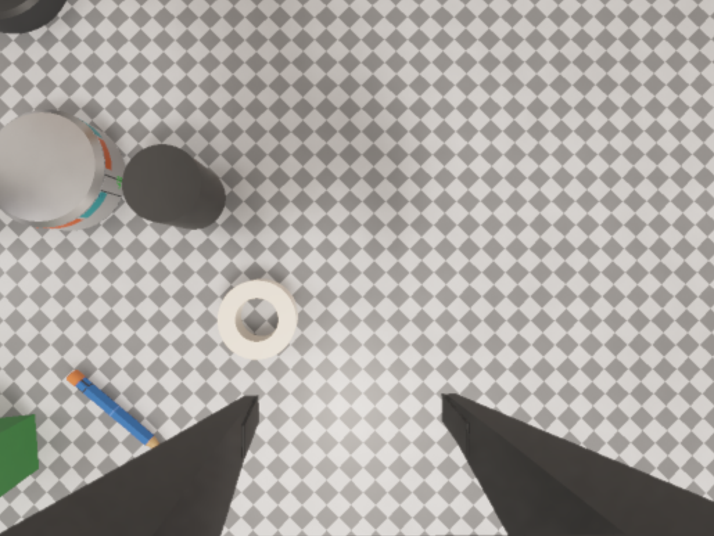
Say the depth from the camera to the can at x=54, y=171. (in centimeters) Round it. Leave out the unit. 21
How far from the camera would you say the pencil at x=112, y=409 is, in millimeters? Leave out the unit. 248
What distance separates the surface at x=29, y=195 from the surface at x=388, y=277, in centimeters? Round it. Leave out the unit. 26
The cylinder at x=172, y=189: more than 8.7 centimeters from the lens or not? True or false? True.
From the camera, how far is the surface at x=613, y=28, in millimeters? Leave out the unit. 288
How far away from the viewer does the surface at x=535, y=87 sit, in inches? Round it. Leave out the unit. 11
